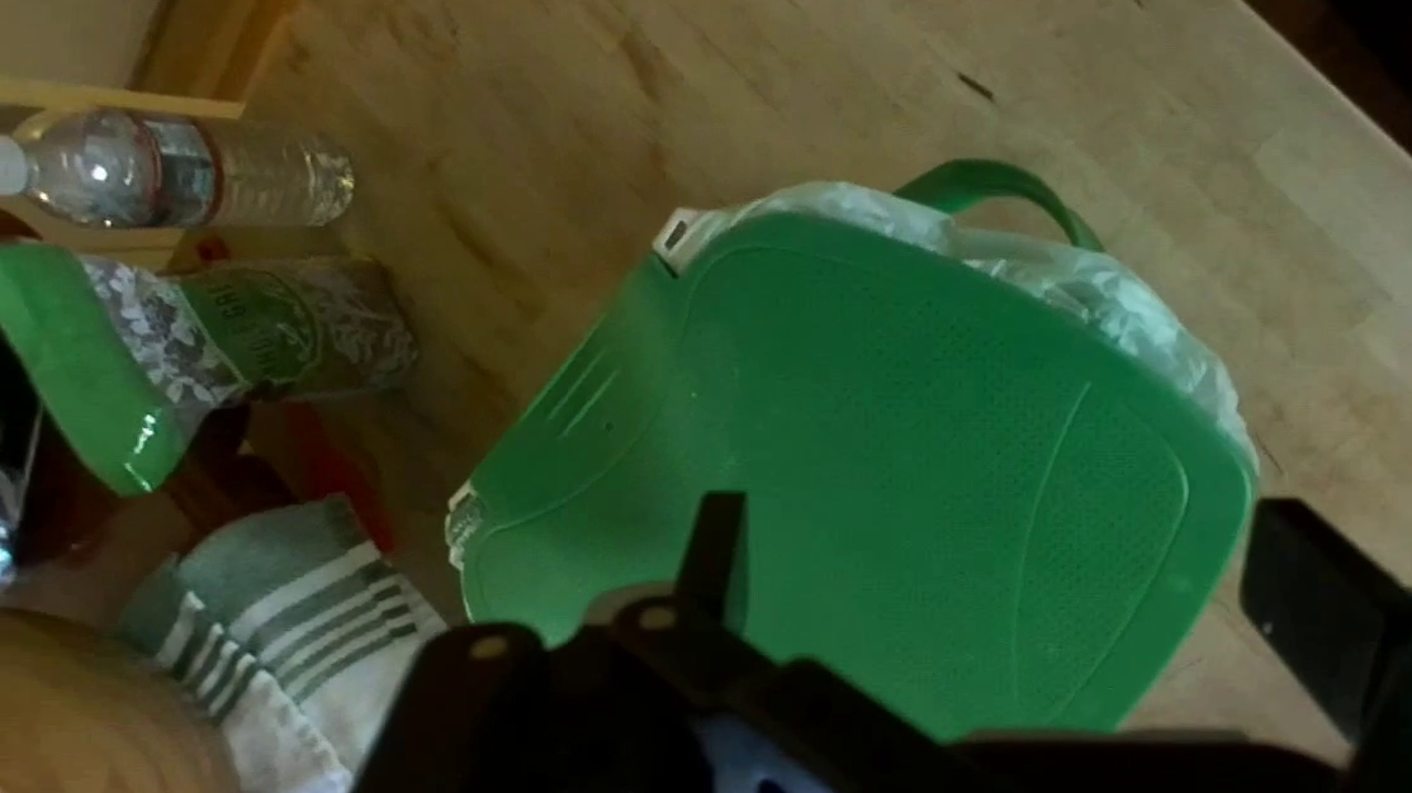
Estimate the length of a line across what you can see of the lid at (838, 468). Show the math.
True span ≈ 21.8 cm
Edges: (542, 396), (1225, 563)
Span in the image = √((1225 - 542)² + (563 - 396)²) = 703 px
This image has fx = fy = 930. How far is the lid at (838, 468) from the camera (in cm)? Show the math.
Depth = focal length · true span / span in the image = 930 · 21.8 / 703 = 28.8 cm
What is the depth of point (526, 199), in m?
0.57
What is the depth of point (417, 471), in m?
0.65
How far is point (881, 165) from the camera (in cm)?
49.1
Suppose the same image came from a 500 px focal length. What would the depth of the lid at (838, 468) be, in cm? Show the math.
Depth = focal length · true span / span in the image = 500 · 21.8 / 703 = 15.5 cm
